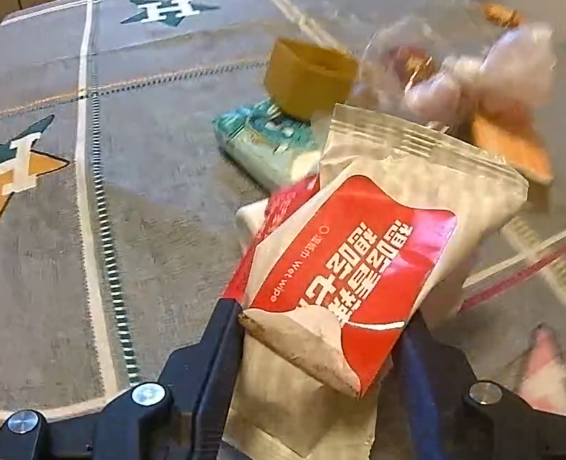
* **point (358,40) camera depth:** 14.4 inches
* **lens-to-point (10,329) distance:** 6.4 inches
* **measured depth of point (64,124):** 10.4 inches
